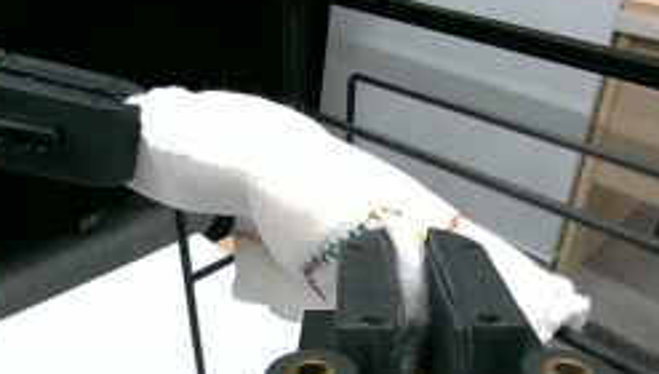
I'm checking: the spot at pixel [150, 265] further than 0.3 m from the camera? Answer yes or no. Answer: Yes
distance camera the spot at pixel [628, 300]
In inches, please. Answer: That's 58.4 in.
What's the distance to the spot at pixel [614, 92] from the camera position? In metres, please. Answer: I'd say 1.275 m.
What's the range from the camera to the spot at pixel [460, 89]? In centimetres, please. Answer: About 151.9 cm from the camera.
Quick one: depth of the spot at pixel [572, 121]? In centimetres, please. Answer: It's roughly 133.6 cm from the lens.
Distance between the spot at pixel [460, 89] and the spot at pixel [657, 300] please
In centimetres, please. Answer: Estimated: 77.0 cm.
